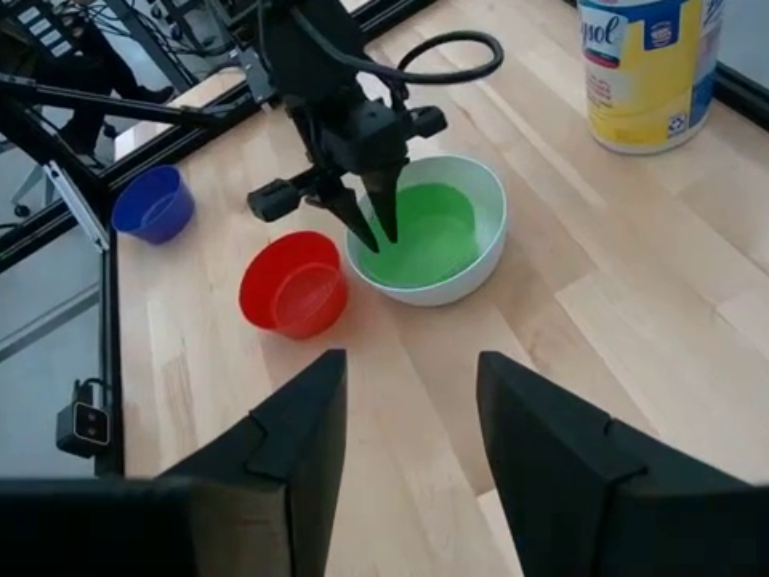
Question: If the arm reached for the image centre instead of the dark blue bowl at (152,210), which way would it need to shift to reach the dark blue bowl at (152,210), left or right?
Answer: left

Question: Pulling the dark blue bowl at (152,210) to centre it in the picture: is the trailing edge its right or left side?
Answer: left

